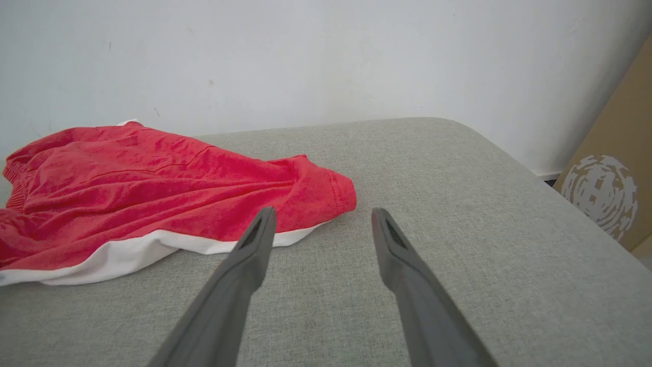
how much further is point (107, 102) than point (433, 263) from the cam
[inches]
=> Looks like 11.4 inches.
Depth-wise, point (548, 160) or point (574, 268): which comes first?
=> Looks like point (574, 268).
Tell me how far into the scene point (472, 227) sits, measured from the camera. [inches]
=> Point (472, 227) sits about 8.4 inches away.
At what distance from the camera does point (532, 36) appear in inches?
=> Depth: 18.4 inches.
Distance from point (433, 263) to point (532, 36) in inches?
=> 22.2 inches or so.
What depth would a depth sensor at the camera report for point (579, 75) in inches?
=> I'd say 20.6 inches.
